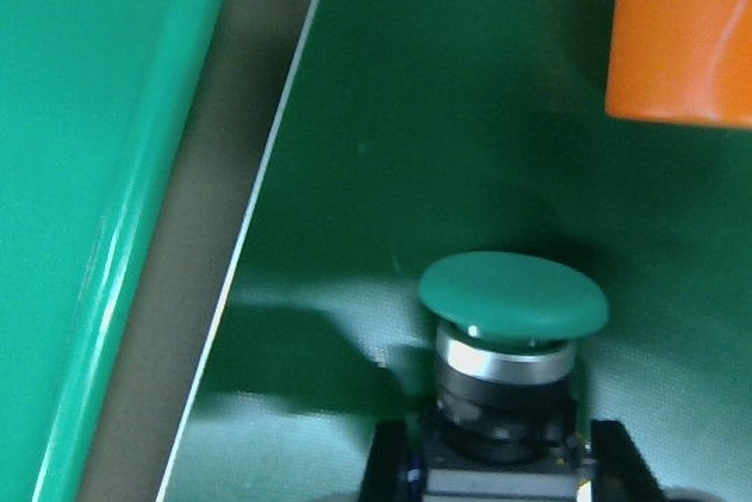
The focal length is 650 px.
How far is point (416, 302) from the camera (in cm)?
14.6
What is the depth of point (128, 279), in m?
0.186
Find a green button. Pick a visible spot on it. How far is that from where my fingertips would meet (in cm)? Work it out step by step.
Where the fingertips would meet: pixel (498, 459), depth ≈ 16.0 cm
Green button: pixel (509, 297), depth ≈ 12.8 cm
Forward = object depth − fingertip depth = 12.8 − 16.0 = -3.2 cm
Right of the fingertips ≈ 0.0 cm
Down from the fingertips ≈ -4.3 cm
Straight-line distance = √(forward² + right² + down²) = √((-3.2)² + 0.0² + (-4.3)²) = 5.4 cm
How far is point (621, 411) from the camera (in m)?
0.155
